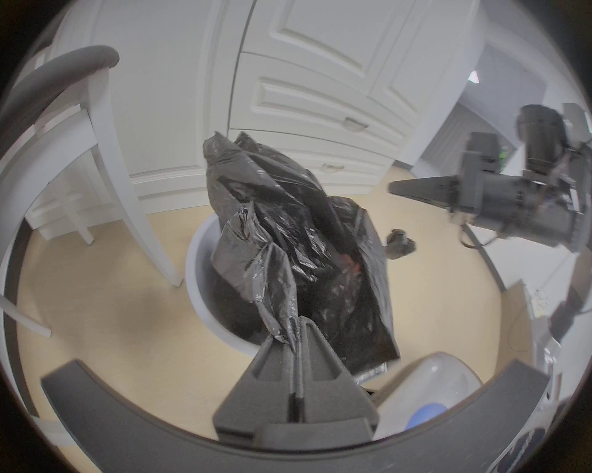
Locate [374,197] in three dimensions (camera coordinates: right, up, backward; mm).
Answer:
(499, 248, -926)

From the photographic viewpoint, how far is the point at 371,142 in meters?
0.55

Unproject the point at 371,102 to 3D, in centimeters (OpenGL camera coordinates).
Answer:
(25.1, 44.3, -39.9)

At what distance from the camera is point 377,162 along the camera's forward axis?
678mm

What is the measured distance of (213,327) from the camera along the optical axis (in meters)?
0.12

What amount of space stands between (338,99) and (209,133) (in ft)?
1.20

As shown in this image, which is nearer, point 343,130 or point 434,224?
point 343,130

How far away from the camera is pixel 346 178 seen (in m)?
0.69

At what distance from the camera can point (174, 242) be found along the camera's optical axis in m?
0.39

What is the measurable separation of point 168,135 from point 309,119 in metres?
0.37

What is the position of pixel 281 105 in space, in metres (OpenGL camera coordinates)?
(-0.035, 0.332, -0.335)

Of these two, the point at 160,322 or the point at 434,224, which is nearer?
the point at 160,322

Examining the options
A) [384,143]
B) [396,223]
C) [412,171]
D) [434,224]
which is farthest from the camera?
[412,171]

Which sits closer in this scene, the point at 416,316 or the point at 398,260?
the point at 416,316

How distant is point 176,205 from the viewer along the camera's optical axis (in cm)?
44.1

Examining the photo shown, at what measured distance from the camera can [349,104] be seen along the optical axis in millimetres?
386

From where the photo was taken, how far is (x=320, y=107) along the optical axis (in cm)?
37.1

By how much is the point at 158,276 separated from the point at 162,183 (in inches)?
9.98

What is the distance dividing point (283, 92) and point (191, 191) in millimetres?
379

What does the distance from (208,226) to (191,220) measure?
35.0cm

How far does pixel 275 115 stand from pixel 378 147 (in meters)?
0.48

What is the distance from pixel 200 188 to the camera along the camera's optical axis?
1.436ft

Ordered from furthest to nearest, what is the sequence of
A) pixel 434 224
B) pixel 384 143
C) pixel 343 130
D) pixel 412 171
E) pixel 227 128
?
pixel 412 171 → pixel 434 224 → pixel 384 143 → pixel 343 130 → pixel 227 128
